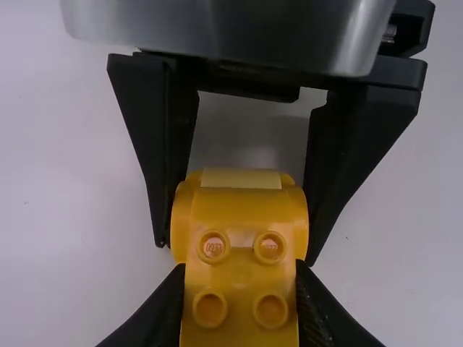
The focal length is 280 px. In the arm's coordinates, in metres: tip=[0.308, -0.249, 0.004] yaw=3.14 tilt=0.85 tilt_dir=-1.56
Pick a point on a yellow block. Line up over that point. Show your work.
Yellow block: pixel (240, 220)
Spot straight below the gripper: (239, 278)
Offset right in the picture ≈ 0.001 m
Offset up in the picture ≈ 0.016 m
Picture right, in the arm's axes = (cos(yaw), sin(yaw)) = (cos(3.14), sin(3.14)) = (-1.000, 0.002)
Picture up, in the arm's axes = (-sin(yaw), cos(yaw)) = (-0.002, -1.000)
Move = offset right * picture right + offset up * picture up = 0.001 * (-1.000, 0.002) + 0.016 * (-0.002, -1.000) = (-0.001, -0.016) m
New position = tip + move = (0.308, -0.249) + (-0.001, -0.016) = (0.307, -0.265) m
Length of the move = sqrt((-0.001)^2 + (-0.016)^2) = 0.016 m
Already lined up (within 0.02 m)? 0.016 < 0.02, so yes
